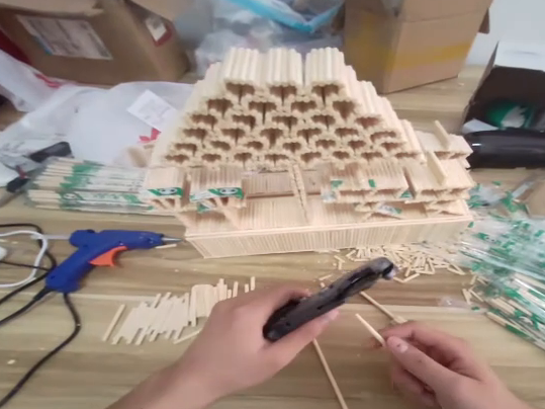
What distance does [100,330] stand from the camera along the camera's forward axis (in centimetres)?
38.8

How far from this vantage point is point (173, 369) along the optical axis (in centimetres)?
25.0

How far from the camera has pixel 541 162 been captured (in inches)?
23.13

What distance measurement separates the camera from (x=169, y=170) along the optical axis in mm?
382

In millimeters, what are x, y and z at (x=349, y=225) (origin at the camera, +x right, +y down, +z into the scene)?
(94, 35, 389)

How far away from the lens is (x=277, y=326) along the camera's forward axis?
0.789 ft

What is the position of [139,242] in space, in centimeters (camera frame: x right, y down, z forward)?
(-17.6, 7.6, 48.5)

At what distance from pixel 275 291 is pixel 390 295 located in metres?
0.168

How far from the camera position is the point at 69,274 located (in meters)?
0.449

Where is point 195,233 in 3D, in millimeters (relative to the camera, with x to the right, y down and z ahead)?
(-89, 50, 413)

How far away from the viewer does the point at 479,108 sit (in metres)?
0.740

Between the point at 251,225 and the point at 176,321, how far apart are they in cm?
17.2

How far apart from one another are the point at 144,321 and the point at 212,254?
13.0 centimetres

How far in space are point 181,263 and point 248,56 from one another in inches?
12.99

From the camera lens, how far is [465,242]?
404mm

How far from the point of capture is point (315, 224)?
39.5 cm

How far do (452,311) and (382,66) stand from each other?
0.801 m
